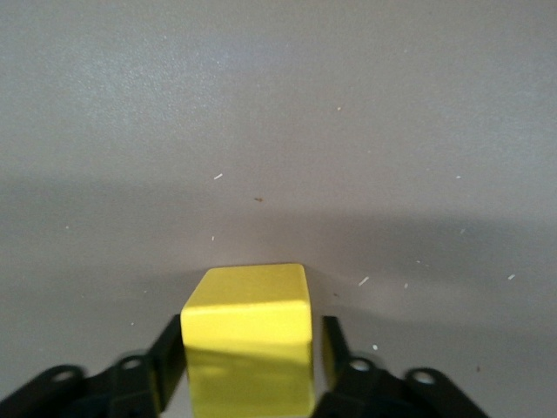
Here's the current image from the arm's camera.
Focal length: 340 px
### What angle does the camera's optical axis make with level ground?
approx. 81°

